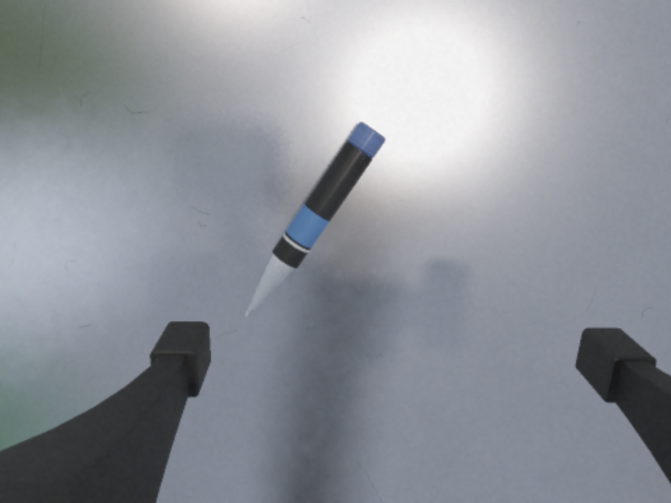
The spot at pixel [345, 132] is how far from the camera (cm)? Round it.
25 cm

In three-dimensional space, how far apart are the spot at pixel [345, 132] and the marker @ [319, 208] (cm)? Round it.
4 cm

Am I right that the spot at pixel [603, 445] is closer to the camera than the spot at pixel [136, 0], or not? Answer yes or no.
no

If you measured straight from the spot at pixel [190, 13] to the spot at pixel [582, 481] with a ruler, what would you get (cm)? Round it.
32 cm

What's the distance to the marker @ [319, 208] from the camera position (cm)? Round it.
25 cm

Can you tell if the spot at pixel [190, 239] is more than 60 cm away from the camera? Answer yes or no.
no

